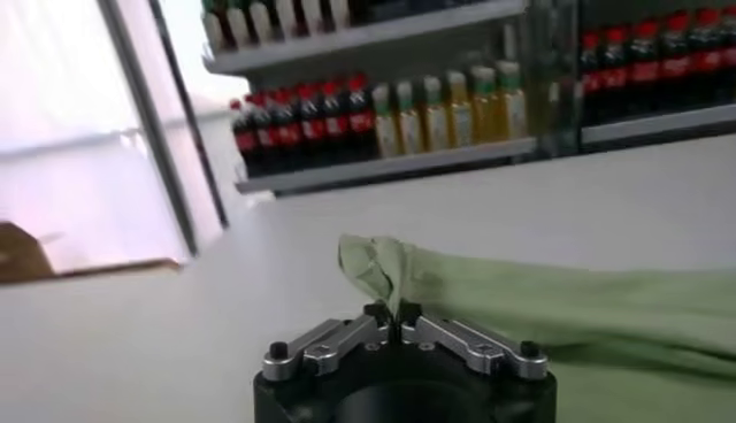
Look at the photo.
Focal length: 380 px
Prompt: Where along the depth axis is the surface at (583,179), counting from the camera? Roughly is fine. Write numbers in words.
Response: Fifty-one centimetres.

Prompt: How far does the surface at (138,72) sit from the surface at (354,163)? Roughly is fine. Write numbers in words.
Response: One hundred twenty-nine centimetres.

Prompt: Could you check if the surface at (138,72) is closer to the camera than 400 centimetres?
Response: Yep.

